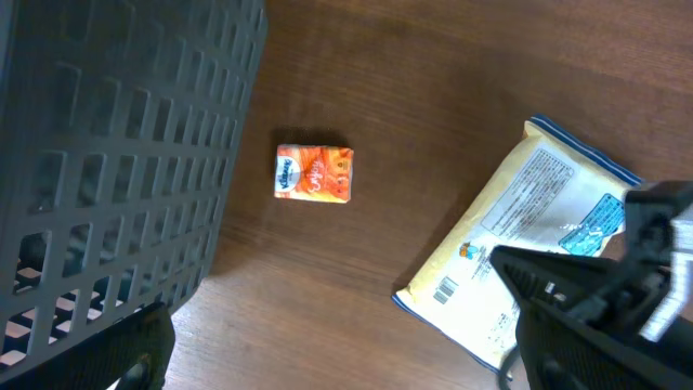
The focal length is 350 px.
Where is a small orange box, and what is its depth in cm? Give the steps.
Position in the image: (314, 167)
Edge pixels: (276, 171), (351, 175)
Size in the image = √((351 − 276)² + (175 − 171)²) = 75 px
Physical size ≈ 7.4 cm
Depth = focal length × physical size ÷ size in the image = 350 × 7.4 ÷ 75 = 34.5 cm
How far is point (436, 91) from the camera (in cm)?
34.7
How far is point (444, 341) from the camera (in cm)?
36.3
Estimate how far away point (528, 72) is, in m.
0.334
